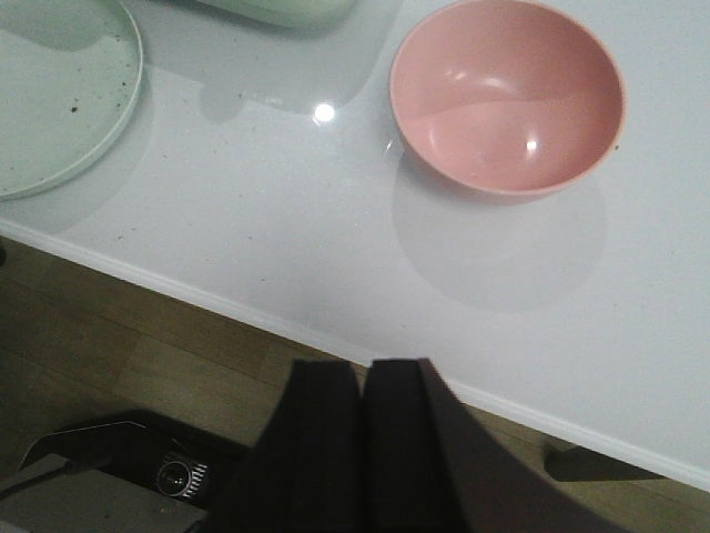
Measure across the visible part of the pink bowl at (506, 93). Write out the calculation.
True size ≈ 13.3 cm
Opposite edges: (392, 101), (622, 101)
Apparent size = 622 - 392 = 230 px
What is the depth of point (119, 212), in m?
0.351
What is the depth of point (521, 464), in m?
0.076
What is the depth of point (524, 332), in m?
0.328
